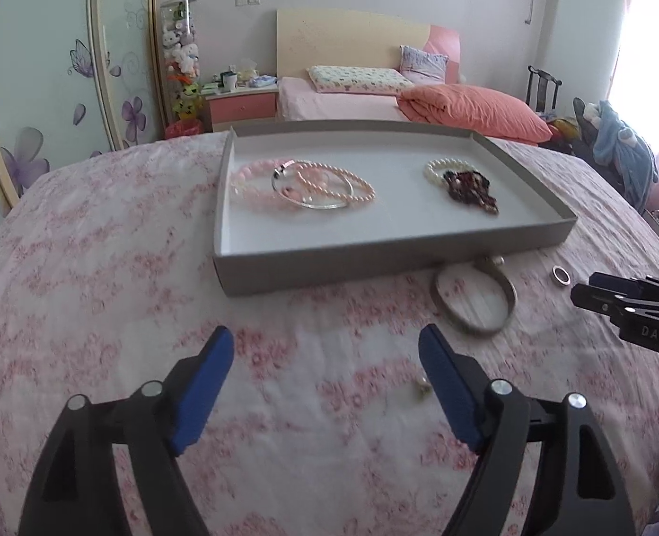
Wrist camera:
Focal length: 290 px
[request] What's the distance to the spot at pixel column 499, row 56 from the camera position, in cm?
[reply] ~184.7cm
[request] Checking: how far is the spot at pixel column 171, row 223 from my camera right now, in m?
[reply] ~0.218m
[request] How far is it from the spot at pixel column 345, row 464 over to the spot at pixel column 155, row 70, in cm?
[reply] ~230.1cm
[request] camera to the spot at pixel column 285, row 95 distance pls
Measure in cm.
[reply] ~147.1cm
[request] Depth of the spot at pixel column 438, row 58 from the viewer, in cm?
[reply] ~172.6cm
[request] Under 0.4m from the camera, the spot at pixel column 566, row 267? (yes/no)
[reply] Yes
